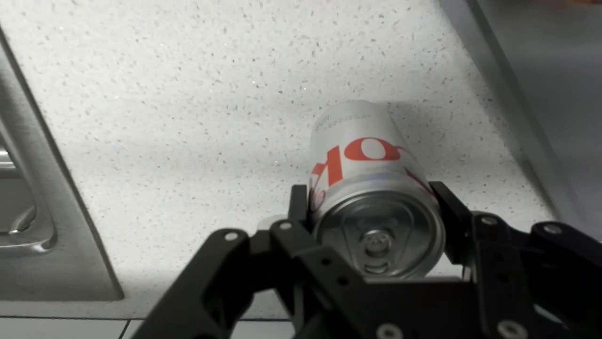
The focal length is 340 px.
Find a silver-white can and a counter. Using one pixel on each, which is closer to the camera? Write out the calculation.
Silver-white can: pixel (374, 188), depth ≈ 13.3 cm
Counter: pixel (188, 118), depth ≈ 27.2 cm
Comparison: 13.3 < 27.2
Closer: silver-white can
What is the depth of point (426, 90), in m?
0.252
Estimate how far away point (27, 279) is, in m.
0.384
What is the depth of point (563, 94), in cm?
24.7
